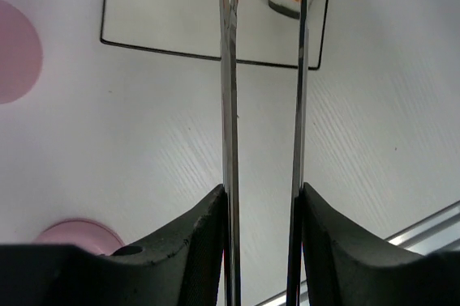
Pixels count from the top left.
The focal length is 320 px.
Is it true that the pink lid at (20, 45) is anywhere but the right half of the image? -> yes
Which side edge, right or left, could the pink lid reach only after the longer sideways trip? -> right
